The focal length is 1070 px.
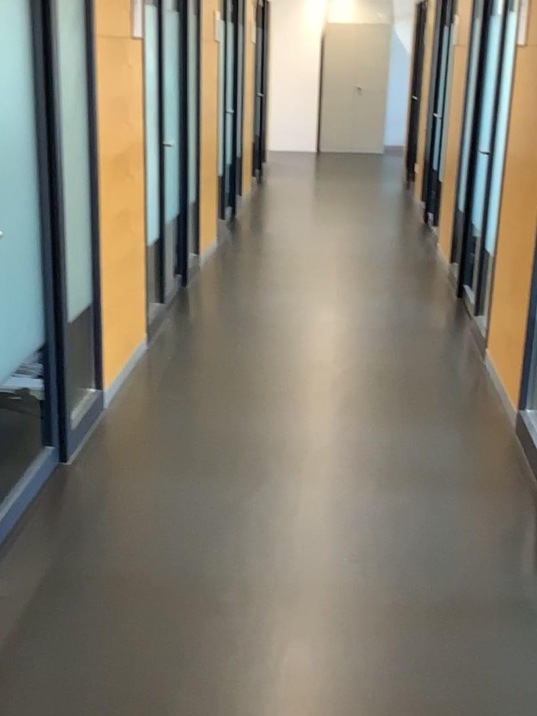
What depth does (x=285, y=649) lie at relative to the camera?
287 centimetres

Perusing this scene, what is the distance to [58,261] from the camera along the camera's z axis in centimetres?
395

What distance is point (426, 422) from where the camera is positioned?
4.61 metres

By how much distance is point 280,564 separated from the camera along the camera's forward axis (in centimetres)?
334

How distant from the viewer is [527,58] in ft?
14.5

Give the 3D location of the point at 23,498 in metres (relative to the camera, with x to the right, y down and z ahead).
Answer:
(-0.85, 0.49, 3.72)

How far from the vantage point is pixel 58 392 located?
404 centimetres

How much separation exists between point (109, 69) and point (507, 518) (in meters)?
2.57

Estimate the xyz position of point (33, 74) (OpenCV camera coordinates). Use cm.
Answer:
(-81, -97, 369)

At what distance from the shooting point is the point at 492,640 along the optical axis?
2.95 m

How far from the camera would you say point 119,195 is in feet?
16.3

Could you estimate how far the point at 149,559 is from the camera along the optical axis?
3.35 m

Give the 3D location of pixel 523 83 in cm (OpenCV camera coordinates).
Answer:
(105, -113, 446)
